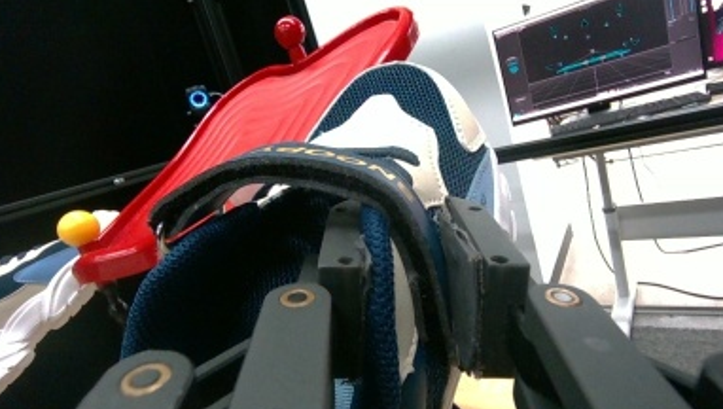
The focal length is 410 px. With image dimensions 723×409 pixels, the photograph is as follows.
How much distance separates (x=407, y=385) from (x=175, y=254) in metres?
0.059

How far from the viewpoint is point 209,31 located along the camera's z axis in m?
1.490

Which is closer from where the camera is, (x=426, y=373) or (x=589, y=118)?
(x=426, y=373)

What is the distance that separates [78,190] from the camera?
1119 mm

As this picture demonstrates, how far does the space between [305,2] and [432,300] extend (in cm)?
188.3

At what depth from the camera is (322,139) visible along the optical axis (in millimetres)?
166

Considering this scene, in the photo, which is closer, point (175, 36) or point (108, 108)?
point (108, 108)

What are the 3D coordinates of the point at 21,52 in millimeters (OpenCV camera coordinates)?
(-868, -389, 1064)

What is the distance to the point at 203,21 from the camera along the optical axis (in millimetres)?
1484

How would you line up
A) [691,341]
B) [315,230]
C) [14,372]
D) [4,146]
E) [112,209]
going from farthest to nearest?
[691,341]
[112,209]
[4,146]
[14,372]
[315,230]

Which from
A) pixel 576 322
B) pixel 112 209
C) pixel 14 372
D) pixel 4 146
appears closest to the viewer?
pixel 576 322

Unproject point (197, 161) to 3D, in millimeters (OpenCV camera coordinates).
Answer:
(-174, -45, 441)

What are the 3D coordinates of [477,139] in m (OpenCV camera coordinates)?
(0.047, -0.026, 0.164)

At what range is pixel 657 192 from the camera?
63.07 inches

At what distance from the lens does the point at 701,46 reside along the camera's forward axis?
1284 millimetres

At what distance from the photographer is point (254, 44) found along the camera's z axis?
5.335 feet

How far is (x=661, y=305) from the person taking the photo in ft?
4.950

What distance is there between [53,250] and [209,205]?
0.392 meters

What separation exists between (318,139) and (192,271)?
86 millimetres

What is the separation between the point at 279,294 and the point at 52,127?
1.326 metres

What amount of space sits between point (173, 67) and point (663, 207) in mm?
1784

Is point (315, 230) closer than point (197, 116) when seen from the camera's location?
Yes

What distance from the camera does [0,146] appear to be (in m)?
1.013
